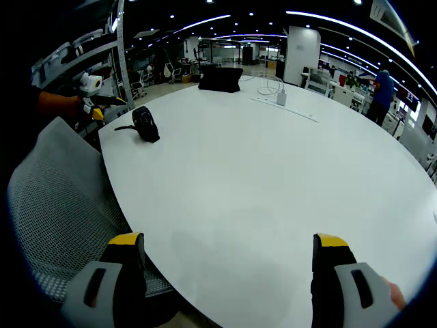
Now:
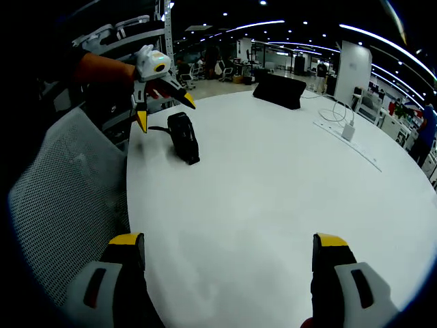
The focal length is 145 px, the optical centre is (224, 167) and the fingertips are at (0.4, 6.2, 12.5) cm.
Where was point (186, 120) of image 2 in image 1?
[146, 110]
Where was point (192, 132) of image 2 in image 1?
[152, 119]
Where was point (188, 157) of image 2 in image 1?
[151, 138]
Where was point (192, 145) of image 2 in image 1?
[152, 128]
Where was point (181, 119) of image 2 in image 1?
[142, 110]
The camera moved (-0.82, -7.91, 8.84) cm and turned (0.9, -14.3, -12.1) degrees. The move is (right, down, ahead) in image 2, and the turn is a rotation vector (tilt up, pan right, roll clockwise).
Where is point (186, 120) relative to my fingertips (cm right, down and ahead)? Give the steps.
Same point in image 1: (146, 110)
Lens distortion: too large to triangulate
Depth by eye ≈ 26.9 cm
Right of the camera ≈ -7.5 cm
Down from the camera ≈ -9.3 cm
Offset = (right, down, depth) - fingertips = (-7.5, -9.3, 26.9) - (0.4, 6.2, 12.5) = (-7.9, -15.5, 14.4) cm
Would closing now pinch that exact spot? no
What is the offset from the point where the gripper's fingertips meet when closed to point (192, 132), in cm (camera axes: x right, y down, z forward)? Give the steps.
Same point in image 1: (152, 119)
Lens distortion: too large to triangulate
Depth by eye ≈ 28.1 cm
Right of the camera ≈ -6.3 cm
Down from the camera ≈ -7.0 cm
Offset = (right, down, depth) - fingertips = (-6.3, -7.0, 28.1) - (0.4, 6.2, 12.5) = (-6.7, -13.2, 15.6) cm
Would closing now pinch that exact spot? no
